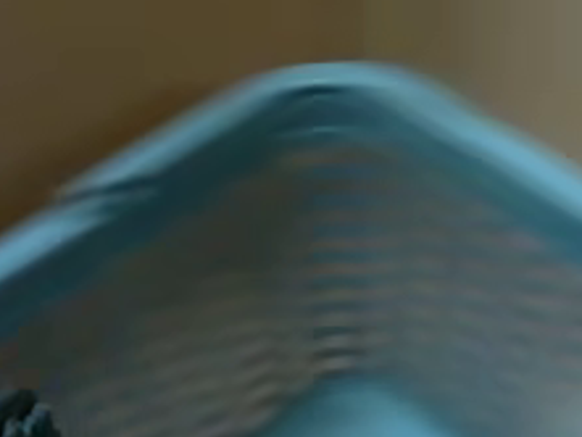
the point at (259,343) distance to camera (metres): 0.56
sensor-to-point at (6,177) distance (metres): 0.62
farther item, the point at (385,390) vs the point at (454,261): point at (385,390)
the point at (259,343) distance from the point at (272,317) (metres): 0.02
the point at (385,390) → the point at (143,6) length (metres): 0.32
